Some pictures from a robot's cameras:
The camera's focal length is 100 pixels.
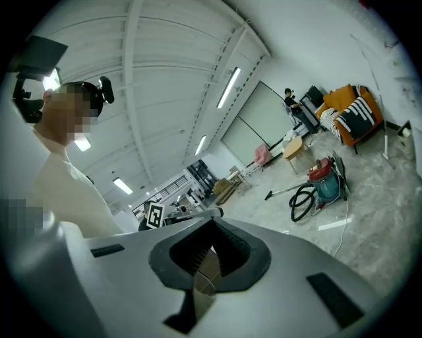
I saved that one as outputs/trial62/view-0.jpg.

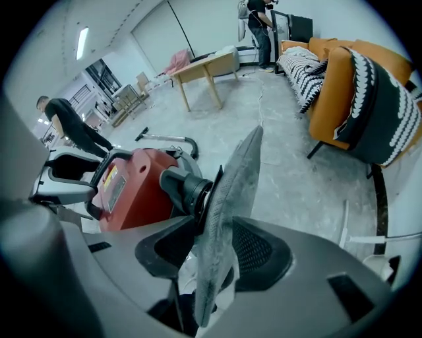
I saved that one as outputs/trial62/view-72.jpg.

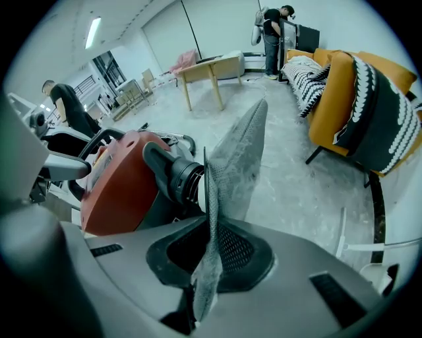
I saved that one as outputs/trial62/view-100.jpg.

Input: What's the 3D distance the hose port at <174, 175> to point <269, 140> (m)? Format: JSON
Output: {"estimate_m": 0.67}
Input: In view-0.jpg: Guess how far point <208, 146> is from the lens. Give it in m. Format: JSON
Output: {"estimate_m": 5.66}
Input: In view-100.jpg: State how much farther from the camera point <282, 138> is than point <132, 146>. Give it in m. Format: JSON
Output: {"estimate_m": 0.47}
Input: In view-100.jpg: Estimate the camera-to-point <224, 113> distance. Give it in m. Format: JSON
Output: {"estimate_m": 0.87}
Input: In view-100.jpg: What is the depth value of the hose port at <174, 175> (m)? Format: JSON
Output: {"estimate_m": 0.12}
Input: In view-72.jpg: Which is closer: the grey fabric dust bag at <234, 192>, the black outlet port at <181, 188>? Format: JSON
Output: {"estimate": "grey fabric dust bag"}
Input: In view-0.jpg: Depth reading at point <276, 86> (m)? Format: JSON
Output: {"estimate_m": 2.42}
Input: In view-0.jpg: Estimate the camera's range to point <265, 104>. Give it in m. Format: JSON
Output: {"estimate_m": 3.16}
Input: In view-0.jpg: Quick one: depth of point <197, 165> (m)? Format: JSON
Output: {"estimate_m": 5.57}
